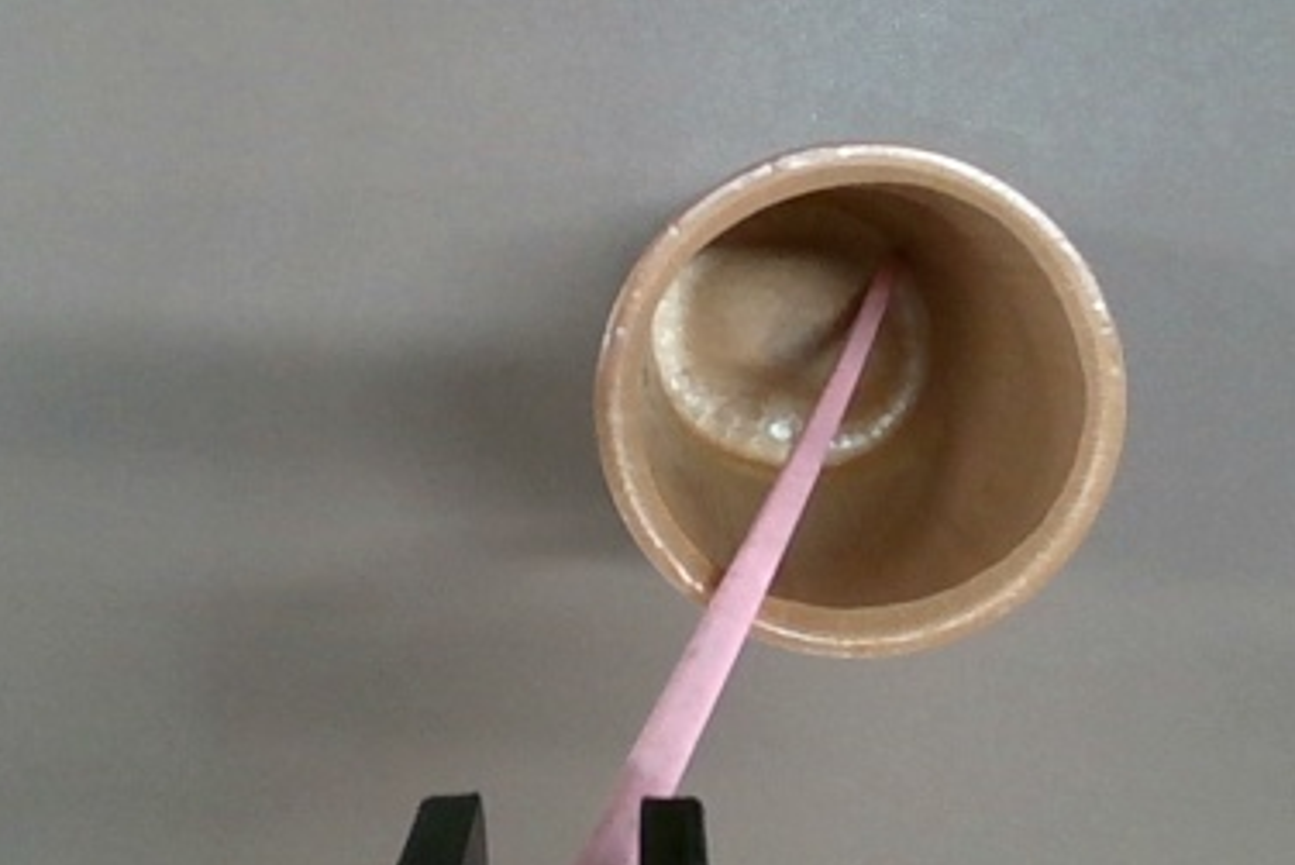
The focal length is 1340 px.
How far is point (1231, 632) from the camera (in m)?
0.331
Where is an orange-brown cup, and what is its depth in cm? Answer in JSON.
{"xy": [979, 442], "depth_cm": 25.9}
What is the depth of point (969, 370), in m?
0.272
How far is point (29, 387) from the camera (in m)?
0.331
